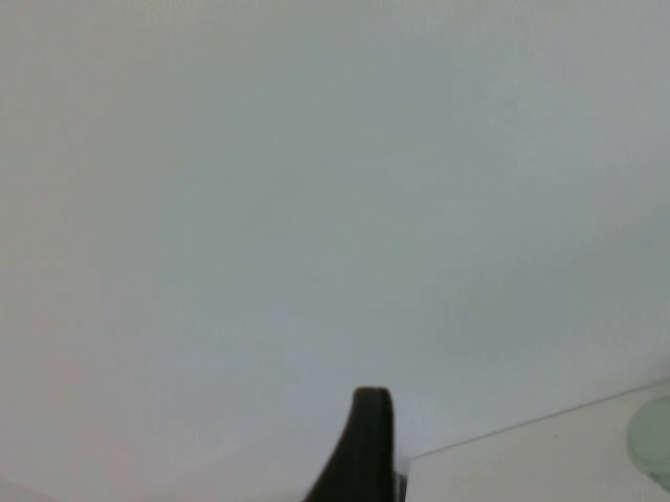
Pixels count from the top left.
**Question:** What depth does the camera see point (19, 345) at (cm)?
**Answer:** approx. 57.7 cm

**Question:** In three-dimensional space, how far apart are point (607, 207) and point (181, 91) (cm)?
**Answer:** approx. 29.1 cm

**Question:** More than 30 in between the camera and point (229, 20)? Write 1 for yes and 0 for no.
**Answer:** 0

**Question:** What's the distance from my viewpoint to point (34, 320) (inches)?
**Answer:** approx. 21.8 in

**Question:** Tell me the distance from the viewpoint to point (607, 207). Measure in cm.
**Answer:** approx. 43.1 cm

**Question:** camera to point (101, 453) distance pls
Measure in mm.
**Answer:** approx. 695 mm

